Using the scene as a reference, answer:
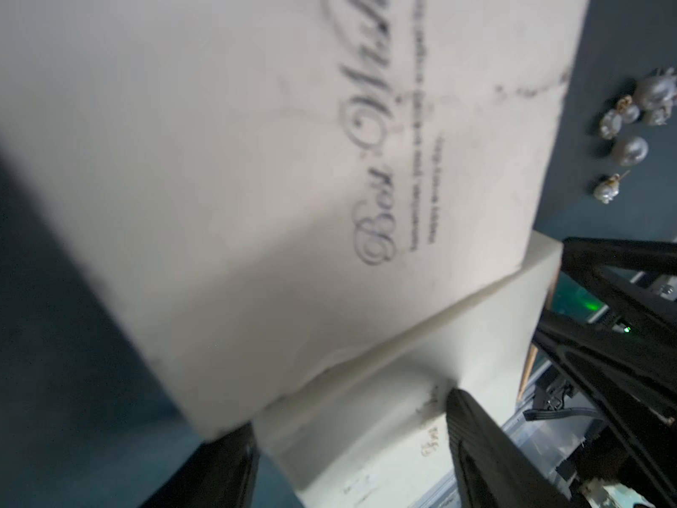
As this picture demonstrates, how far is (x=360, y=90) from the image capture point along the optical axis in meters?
0.044

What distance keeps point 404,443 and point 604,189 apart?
14.8 cm

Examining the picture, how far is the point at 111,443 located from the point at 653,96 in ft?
0.800

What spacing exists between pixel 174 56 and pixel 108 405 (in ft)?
0.306

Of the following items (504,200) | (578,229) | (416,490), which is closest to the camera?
(504,200)

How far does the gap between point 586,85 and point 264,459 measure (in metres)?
0.188

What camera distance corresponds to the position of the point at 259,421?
0.236ft

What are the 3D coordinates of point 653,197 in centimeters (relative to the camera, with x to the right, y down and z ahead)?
(20.8, -3.5, 17.0)

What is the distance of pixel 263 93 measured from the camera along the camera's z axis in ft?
0.139

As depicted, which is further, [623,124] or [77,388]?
[623,124]

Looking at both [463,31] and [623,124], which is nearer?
[463,31]

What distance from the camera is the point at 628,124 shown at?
11.9 cm

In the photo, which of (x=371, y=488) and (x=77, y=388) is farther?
(x=371, y=488)

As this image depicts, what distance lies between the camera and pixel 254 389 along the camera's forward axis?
6.8 cm

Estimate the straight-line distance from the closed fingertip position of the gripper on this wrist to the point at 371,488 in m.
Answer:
0.032

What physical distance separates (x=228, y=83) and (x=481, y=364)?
0.106m

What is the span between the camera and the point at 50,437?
0.278 feet

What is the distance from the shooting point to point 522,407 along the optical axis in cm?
26.0

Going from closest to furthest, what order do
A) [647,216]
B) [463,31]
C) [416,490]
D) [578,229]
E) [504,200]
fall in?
1. [463,31]
2. [504,200]
3. [416,490]
4. [578,229]
5. [647,216]

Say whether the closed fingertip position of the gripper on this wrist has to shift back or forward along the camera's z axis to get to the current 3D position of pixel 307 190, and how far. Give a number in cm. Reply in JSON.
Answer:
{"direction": "back", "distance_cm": 4.7}

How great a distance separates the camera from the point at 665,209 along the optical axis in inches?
7.42

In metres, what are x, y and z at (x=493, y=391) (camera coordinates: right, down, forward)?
(0.064, 0.053, 0.113)

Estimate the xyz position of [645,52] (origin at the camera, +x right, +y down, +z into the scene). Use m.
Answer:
(0.122, -0.075, 0.101)

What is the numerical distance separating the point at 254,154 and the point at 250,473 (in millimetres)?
88

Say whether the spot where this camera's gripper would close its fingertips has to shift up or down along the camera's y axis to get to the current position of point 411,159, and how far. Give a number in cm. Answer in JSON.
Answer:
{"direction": "up", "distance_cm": 6.5}

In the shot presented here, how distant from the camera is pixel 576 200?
0.427ft

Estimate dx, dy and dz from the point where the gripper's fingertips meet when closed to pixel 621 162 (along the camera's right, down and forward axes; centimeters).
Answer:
(13.3, -9.1, 3.3)
